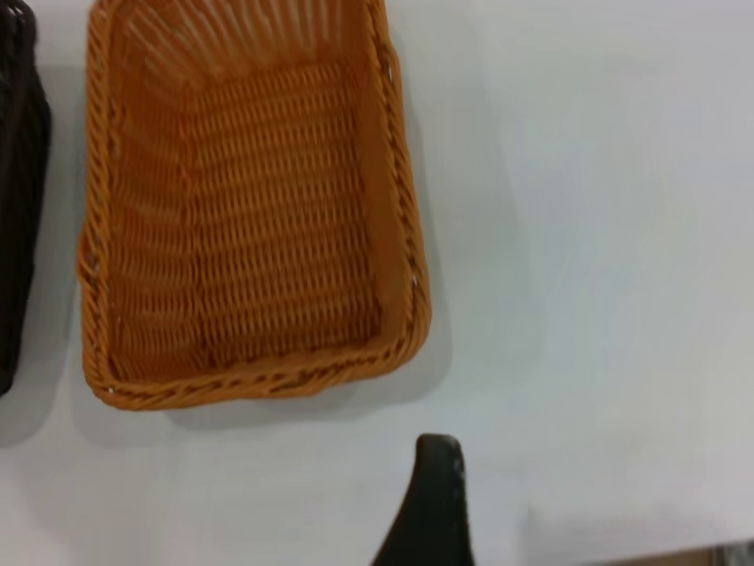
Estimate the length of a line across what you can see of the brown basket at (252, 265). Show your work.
Real size ≈ 19.4 cm
Edges: (88, 207), (412, 188)
Apparent size = √((412 - 88)² + (207 - 188)²) = 325 px
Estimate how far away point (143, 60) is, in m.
0.508
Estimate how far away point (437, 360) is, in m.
0.450
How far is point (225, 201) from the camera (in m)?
0.503
